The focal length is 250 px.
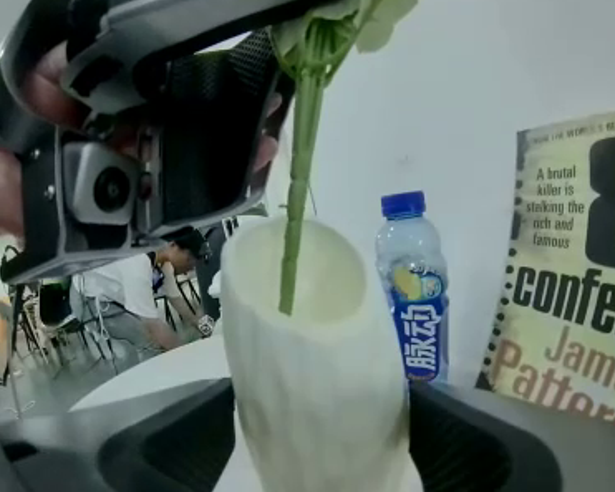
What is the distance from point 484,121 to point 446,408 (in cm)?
28.6

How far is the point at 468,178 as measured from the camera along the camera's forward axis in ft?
0.863

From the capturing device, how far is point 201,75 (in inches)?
3.66

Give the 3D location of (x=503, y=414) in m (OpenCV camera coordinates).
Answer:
(0.063, 0.054, 0.057)

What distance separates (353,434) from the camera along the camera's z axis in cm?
8.1

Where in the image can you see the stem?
(297, 199)

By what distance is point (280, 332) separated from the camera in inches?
3.19

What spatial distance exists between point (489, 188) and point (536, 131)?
0.090m

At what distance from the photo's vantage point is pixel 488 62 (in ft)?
0.629

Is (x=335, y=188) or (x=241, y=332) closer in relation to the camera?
(x=241, y=332)

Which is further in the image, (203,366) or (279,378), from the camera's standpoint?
(203,366)

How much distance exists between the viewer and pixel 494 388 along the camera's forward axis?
0.166m

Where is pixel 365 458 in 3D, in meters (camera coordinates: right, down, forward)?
(0.024, 0.089, 0.082)

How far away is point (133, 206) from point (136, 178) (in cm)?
1.3

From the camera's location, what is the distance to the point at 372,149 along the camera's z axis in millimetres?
478

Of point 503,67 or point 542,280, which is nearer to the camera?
point 542,280

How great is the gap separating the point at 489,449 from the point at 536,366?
6.15 inches

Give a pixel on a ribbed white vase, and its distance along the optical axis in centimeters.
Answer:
(319, 390), 7.9 centimeters

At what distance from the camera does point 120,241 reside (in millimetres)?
101
